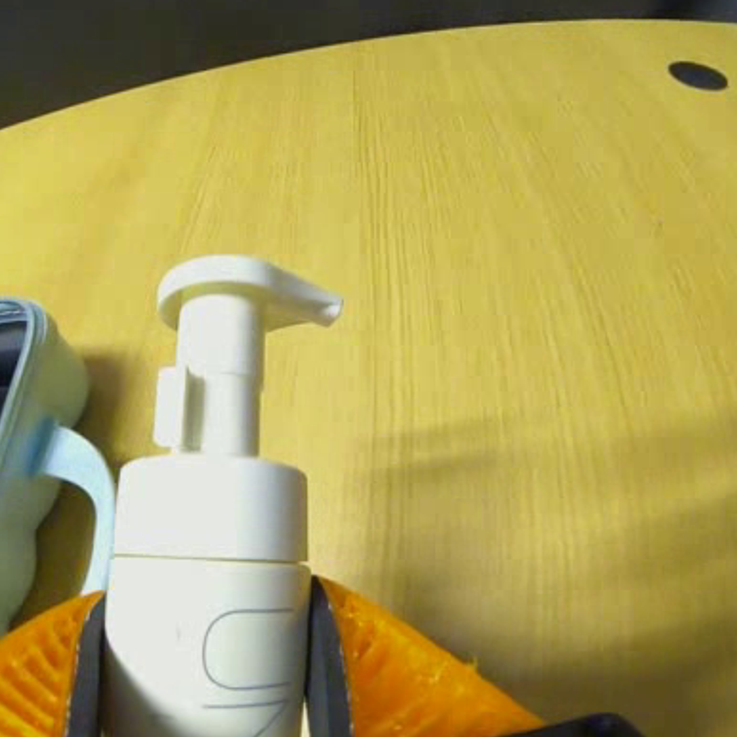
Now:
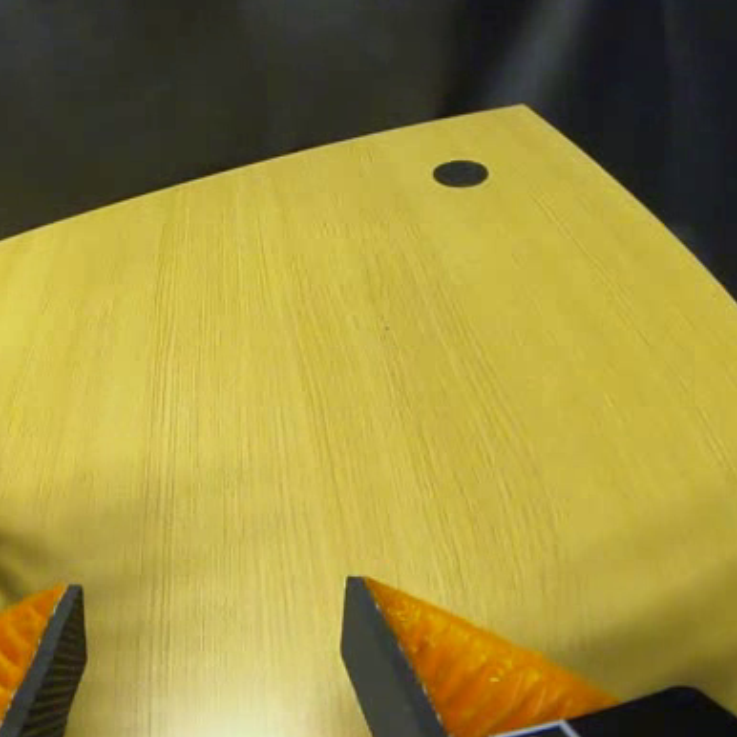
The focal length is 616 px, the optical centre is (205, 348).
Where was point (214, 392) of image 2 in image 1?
[448, 271]
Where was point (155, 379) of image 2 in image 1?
[367, 248]
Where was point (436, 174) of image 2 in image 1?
[671, 71]
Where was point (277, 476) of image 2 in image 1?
[538, 386]
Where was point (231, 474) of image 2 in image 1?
[478, 377]
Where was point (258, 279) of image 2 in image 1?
[486, 148]
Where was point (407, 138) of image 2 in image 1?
[630, 31]
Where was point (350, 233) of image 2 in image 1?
[585, 115]
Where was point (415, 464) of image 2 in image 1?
[697, 392]
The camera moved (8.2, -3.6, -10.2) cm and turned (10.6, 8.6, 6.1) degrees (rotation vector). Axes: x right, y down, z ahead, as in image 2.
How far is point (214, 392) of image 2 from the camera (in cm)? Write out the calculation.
In image 1: (448, 271)
Lens distortion: too large to triangulate
Depth by eye ≈ 47.4 cm
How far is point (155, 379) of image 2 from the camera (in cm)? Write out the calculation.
In image 1: (367, 248)
Lens distortion: too large to triangulate
Depth by eye ≈ 50.7 cm
